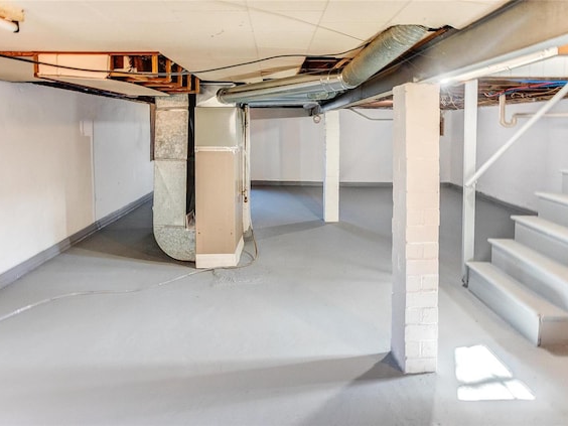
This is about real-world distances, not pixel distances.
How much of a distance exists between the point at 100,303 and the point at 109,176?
11.6 feet

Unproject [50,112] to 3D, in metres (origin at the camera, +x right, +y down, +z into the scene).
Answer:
(-2.36, -1.02, 5.07)

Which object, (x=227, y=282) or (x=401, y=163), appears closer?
(x=401, y=163)

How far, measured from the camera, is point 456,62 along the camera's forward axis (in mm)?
2022

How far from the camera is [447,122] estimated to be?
35.7ft

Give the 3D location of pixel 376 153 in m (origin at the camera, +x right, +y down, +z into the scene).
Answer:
(2.05, -1.32, 11.00)

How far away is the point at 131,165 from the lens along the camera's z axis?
26.6 ft

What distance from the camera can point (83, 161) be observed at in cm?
596

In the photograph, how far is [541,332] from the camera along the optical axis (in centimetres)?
294

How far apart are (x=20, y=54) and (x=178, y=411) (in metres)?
2.20

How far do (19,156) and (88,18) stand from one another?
9.53 feet

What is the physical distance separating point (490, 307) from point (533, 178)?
13.6ft

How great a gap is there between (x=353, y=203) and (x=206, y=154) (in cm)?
441

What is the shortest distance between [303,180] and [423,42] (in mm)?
8956

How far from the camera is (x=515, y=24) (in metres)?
1.56

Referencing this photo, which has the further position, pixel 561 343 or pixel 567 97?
pixel 567 97

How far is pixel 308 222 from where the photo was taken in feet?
23.5

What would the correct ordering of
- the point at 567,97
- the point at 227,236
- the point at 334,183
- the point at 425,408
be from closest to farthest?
the point at 425,408
the point at 227,236
the point at 567,97
the point at 334,183

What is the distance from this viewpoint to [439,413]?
2254 mm

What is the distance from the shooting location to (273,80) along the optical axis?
3551 mm

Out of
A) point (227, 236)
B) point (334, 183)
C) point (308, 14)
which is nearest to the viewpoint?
point (308, 14)

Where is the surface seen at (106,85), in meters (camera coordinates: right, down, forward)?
(-1.43, -1.03, 4.03)

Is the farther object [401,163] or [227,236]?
[227,236]
